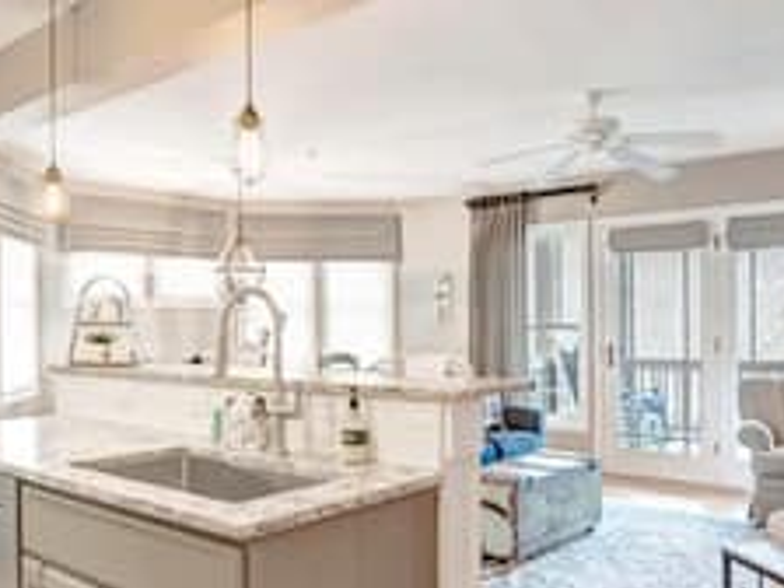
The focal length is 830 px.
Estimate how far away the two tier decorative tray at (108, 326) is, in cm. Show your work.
Endpoints: (103, 275), (103, 366)
Actual size ≈ 37.2 cm
Size in pixels = 366 − 275 = 91 px
Distance = focal length × actual size / size in pixels = 830 × 37.2 / 91 = 339.3 cm
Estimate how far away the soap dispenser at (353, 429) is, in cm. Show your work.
Endpoints: (349, 387), (358, 464)
Actual size ≈ 21.0 cm
Size in pixels = √((358 − 349)² + (464 − 387)²) = 78 px
Distance = focal length × actual size / size in pixels = 830 × 21.0 / 78 = 223.5 cm
